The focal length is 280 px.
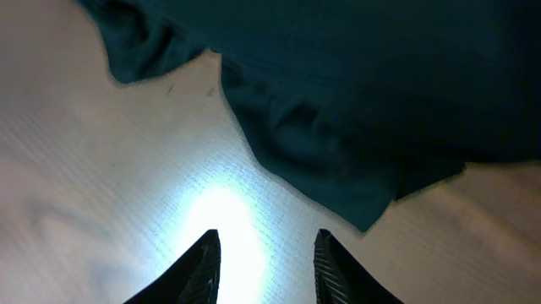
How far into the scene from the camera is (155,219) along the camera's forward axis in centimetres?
23.8

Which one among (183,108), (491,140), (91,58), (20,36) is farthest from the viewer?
(20,36)

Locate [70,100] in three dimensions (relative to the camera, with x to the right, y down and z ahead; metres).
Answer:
(-0.188, -0.048, 0.259)

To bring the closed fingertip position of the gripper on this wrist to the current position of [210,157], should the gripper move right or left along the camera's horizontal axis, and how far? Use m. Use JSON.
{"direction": "left", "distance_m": 0.046}

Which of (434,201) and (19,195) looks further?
(19,195)

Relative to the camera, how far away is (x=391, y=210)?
190 mm

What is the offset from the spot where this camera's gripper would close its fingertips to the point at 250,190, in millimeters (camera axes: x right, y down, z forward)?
(-13, -4, 121)

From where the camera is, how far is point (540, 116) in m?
0.165

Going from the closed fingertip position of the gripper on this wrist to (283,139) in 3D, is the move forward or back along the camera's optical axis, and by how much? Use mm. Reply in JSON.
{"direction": "forward", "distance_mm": 109}

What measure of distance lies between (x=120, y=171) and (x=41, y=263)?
13.6 centimetres

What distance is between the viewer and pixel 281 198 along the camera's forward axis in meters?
0.209

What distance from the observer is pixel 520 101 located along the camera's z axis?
16.7 cm

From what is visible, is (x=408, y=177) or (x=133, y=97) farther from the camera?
(x=133, y=97)

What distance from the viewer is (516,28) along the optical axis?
0.549 feet

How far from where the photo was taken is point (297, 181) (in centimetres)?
20.2

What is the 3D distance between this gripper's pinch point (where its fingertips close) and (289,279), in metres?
0.132

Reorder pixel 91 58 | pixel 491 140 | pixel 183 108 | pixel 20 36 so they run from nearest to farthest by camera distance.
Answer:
pixel 491 140 → pixel 183 108 → pixel 91 58 → pixel 20 36

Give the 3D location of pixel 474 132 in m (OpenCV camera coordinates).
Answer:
(0.130, -0.012, 0.171)

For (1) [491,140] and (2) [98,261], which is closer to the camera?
(1) [491,140]

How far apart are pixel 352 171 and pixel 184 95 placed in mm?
147

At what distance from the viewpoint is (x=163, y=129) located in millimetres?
234

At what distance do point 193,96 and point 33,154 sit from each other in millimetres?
186

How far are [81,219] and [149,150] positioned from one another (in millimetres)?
101

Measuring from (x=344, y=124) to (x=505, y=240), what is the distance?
0.411 ft

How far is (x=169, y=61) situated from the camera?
0.751ft

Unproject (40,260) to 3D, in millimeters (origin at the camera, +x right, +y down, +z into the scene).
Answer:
(-228, 111, 273)

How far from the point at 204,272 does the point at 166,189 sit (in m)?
0.178
